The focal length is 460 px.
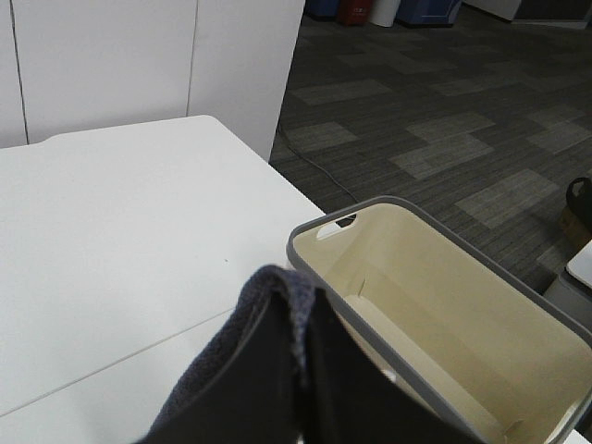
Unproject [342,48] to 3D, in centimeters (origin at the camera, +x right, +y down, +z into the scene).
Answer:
(46.7, -148.1, 443.0)

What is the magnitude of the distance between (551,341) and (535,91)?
465.0cm

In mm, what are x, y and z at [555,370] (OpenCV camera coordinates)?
(334, 216, 589)

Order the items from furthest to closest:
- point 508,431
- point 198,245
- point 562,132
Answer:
point 562,132 → point 198,245 → point 508,431

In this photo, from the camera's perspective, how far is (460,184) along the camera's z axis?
275.8 centimetres

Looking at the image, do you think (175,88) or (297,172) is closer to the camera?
(175,88)

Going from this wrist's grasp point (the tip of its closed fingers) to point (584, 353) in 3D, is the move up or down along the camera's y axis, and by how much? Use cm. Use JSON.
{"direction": "down", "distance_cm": 15.3}

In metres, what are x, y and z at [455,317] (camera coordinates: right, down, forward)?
(0.241, 0.173, 0.687)

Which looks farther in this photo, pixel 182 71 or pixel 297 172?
pixel 297 172

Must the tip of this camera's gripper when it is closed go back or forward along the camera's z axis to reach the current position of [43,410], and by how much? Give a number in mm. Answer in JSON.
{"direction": "forward", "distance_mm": 434}

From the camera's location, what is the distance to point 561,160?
3.336 meters

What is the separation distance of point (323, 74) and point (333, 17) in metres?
1.693

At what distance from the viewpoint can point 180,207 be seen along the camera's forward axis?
2.991 feet

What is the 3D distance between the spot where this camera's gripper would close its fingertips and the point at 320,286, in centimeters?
42.7

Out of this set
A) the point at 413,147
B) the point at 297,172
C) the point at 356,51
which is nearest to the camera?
the point at 297,172

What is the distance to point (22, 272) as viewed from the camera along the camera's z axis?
2.319 ft

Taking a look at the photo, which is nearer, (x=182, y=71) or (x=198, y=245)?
(x=198, y=245)

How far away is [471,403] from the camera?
678 mm

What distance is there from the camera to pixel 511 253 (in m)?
2.299

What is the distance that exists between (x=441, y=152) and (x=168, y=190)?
2469 millimetres

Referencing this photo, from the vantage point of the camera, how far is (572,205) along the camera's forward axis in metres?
2.507

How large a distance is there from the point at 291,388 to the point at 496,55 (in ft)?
19.624

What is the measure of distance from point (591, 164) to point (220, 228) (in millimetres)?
3449

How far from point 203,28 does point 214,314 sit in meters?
0.761

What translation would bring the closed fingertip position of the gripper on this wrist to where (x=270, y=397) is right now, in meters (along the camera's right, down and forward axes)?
(-0.004, -0.001, -0.050)

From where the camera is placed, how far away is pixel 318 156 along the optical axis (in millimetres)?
2682

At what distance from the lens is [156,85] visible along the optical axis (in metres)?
1.159
